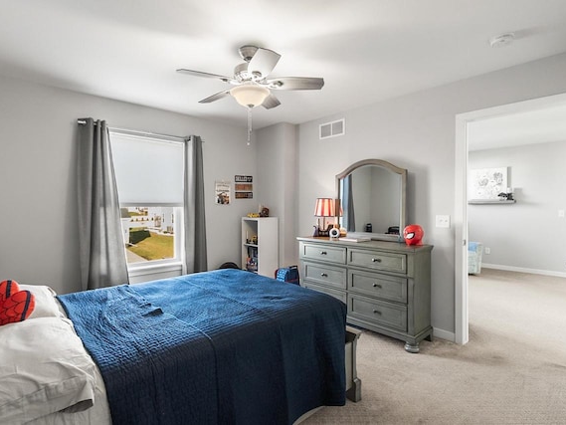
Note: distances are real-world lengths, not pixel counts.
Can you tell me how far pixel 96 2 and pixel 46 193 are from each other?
6.73 ft

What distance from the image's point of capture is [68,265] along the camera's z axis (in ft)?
10.6

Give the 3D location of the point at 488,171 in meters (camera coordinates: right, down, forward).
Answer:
(4.19, -0.83, 6.61)

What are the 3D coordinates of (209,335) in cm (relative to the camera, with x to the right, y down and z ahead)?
(-35, 59, 151)

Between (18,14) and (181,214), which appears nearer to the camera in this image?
(18,14)

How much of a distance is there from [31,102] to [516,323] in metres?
5.48

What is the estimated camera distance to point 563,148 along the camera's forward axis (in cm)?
578

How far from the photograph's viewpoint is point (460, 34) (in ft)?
7.34

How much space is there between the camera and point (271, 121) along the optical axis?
4438 millimetres

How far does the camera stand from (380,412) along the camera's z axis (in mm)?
2041

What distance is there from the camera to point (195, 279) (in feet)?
8.71

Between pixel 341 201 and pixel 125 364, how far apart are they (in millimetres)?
3112

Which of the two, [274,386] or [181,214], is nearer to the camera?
[274,386]

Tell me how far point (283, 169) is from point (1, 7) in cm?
317

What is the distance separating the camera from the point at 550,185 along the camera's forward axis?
5940 millimetres

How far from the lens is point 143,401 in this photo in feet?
4.06

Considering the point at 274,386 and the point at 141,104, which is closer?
the point at 274,386

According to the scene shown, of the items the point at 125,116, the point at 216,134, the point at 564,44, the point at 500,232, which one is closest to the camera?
the point at 564,44

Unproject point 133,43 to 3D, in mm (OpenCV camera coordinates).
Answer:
(-1085, -1228, 2296)

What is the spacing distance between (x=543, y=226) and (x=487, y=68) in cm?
471

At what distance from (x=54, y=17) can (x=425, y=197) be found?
3.37 m

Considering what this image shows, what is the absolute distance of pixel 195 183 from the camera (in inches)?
160

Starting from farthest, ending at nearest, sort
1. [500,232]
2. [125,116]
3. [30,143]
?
[500,232], [125,116], [30,143]
